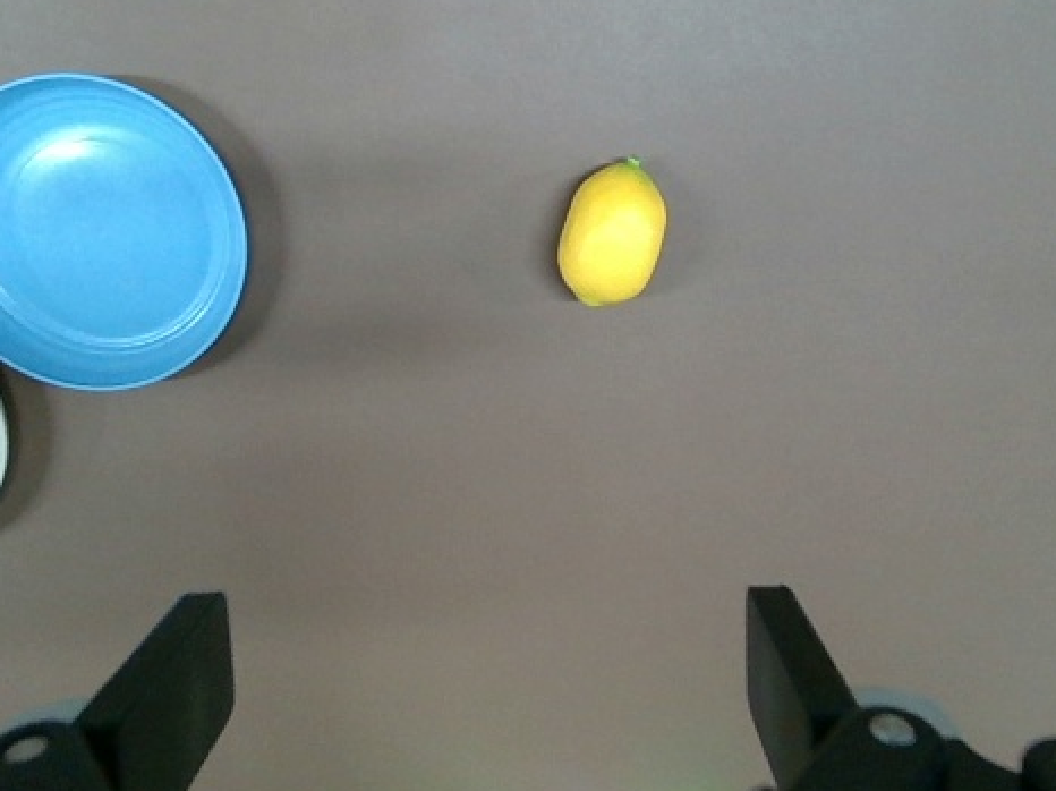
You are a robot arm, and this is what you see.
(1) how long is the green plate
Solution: No green plate in this image
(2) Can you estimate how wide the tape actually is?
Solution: Not in this picture
